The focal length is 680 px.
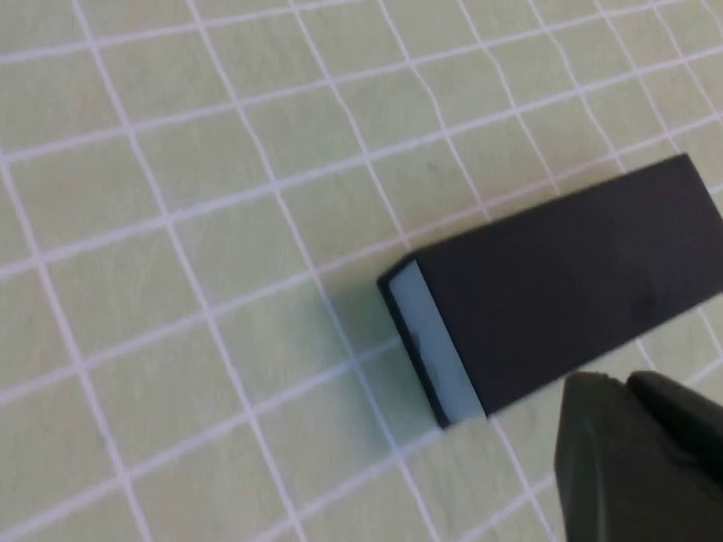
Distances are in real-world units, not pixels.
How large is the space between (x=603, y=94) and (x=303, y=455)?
0.258m

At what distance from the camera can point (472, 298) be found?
0.267 meters

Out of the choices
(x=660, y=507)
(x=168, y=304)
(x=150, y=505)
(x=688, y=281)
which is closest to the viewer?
(x=660, y=507)

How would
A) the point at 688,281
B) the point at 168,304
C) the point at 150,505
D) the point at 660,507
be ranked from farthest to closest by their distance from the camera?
the point at 688,281 → the point at 168,304 → the point at 150,505 → the point at 660,507

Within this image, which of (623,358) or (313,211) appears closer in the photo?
(313,211)

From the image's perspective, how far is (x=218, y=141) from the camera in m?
0.286

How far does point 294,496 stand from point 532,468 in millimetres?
101

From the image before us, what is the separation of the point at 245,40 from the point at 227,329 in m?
0.132

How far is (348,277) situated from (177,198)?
77 mm

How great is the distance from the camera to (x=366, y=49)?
1.073ft

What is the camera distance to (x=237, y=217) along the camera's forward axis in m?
0.280

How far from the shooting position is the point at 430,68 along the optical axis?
1.108 ft

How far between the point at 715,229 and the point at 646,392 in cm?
26.0

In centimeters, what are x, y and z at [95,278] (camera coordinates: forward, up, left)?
(26.0, 0.1, 9.9)

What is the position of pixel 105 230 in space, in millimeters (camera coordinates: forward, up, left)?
(267, 19, 98)

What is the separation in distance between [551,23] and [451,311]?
21.0cm

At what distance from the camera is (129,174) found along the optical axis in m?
0.279

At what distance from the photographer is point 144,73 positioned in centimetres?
29.6

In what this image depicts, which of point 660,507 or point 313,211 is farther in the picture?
point 313,211

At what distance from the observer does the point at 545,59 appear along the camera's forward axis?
370 millimetres

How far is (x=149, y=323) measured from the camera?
26.1 centimetres

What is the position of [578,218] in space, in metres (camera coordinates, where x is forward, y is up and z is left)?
(0.297, 0.027, -0.096)

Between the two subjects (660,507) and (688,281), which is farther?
(688,281)
